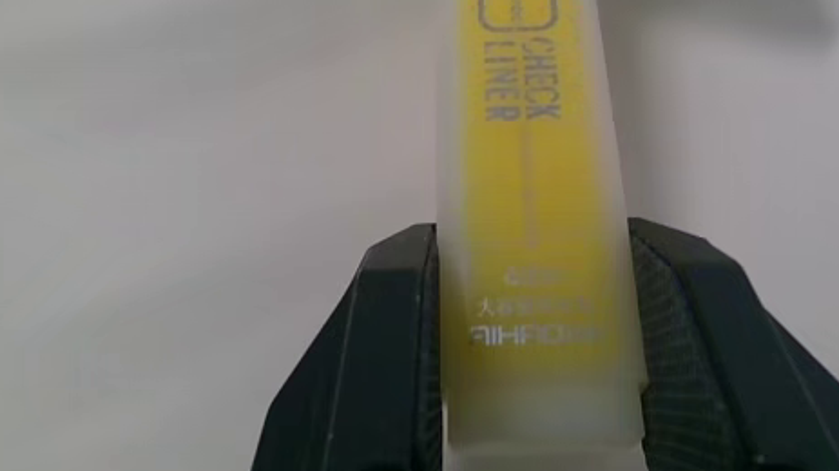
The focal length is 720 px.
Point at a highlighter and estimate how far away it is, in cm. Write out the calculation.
Position in the image: (530, 153)
Opposite edges: (437, 129), (611, 118)
Span in the image = √((611 − 437)² + (129 − 118)²) = 174 px
True span ≈ 2.3 cm
Distance = focal length × true span ÷ span in the image = 720 × 2.3 ÷ 174 = 9.5 cm
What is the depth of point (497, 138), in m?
0.092
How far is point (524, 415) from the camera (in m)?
0.079
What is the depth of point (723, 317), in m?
0.068
